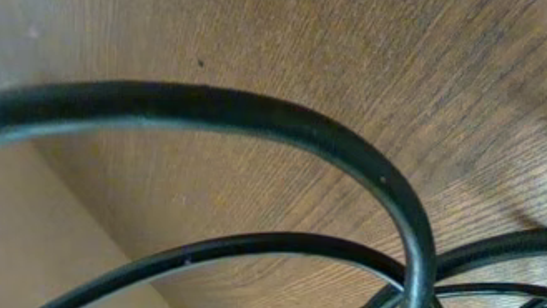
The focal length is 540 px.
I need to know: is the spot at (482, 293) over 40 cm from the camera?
No.
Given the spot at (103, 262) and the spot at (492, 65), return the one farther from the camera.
The spot at (103, 262).
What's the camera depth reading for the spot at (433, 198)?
About 19.4 cm.
